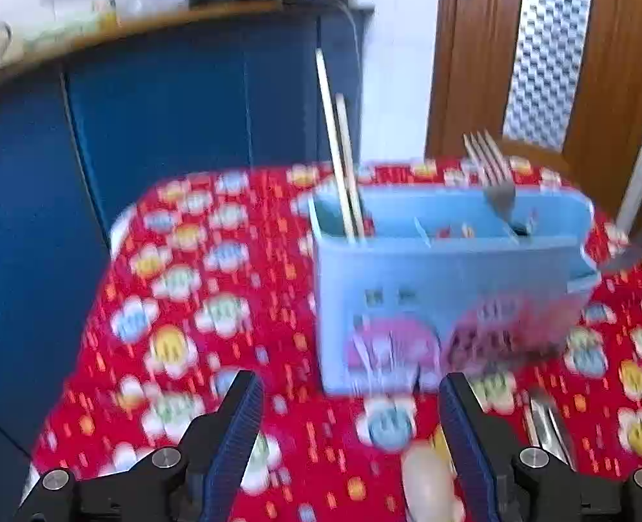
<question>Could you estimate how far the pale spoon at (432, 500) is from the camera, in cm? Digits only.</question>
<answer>17.6</answer>
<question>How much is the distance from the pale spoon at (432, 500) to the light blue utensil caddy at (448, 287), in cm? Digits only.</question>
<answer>11.4</answer>
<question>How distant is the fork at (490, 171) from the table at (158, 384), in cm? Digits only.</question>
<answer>26.8</answer>
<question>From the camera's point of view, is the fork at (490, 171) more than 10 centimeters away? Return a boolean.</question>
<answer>True</answer>
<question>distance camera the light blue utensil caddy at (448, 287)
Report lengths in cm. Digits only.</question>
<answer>19.7</answer>
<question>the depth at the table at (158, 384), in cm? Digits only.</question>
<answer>25.6</answer>
